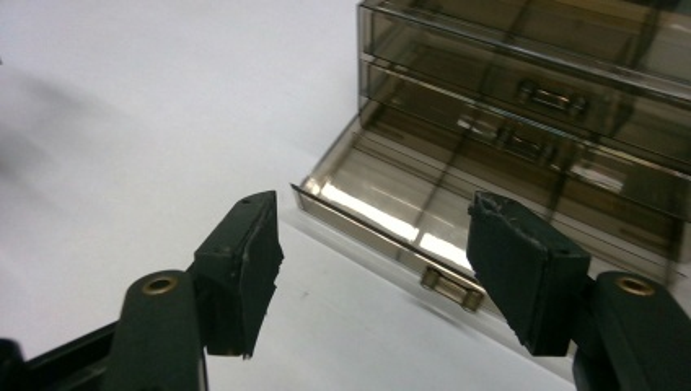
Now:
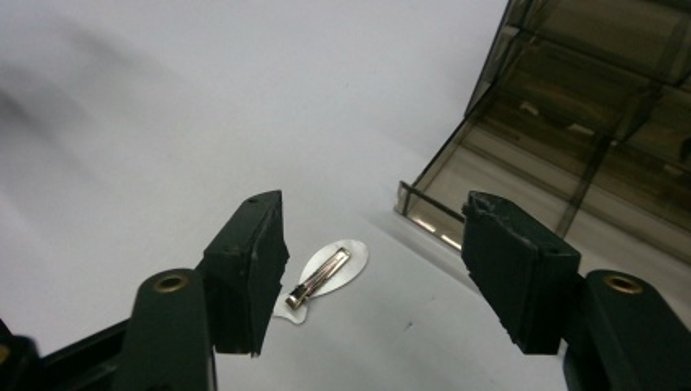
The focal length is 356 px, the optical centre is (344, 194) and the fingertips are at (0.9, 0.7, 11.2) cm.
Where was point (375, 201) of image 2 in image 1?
[283, 200]
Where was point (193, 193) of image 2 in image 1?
[136, 211]
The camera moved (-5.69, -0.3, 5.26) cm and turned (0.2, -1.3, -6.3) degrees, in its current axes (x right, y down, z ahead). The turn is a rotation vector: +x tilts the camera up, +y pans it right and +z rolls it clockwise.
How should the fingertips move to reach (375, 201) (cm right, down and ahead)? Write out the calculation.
Match in image 1: (283, 200)
Lens distortion: small
Without the rotation = (283, 200) rotated by (-0.2, 1.3, 6.3) degrees = (291, 195)
Disparity in x = 291 - 375 = -84 px
Pixels from centre = 291 - 344 = -53 px
Depth = (focal length × move right - pixels from centre × move ahead) / disparity = (356 × (-5.69) - (-53) × 5.26) / (-84) = (-2025.64 - (-278.78)) / (-84) = -1746.86 / (-84) = 20.8 cm
Right of the camera = (x - centre x) × depth / focal length = (375 - 344) × 20.8 / 356 = 1.8 cm
Down from the camera = (y - centre y) × depth / focal length = (201 - 194) × 20.8 / 356 = 0.4 cm
From the fingertips = (right, down, depth) - fingertips = (1.8, 0.4, 20.8) - (0.9, 0.7, 11.2) = (0.9, -0.3, 9.6) cm
Between the fingers? no
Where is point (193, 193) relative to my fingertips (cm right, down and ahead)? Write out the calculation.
Match in image 1: (136, 211)
Lens distortion: small
Without the rotation = (136, 211) rotated by (-0.2, 1.3, 6.3) degrees = (146, 190)
Disparity in x = 146 - 193 = -47 px
Pixels from centre = 146 - 344 = -198 px
Depth = (focal length × move right - pixels from centre × move ahead) / disparity = (356 × (-5.69) - (-198) × 5.26) / (-47) = (-2025.64 - (-1041.48)) / (-47) = -984.16 / (-47) = 20.9 cm
Right of the camera ≈ -9.0 cm
Down from the camera ≈ -0.1 cm
From the fingertips = (right, down, depth) - fingertips = (-9.0, -0.1, 20.9) - (0.9, 0.7, 11.2) = (-9.9, -0.8, 9.7) cm
Between the fingers? no
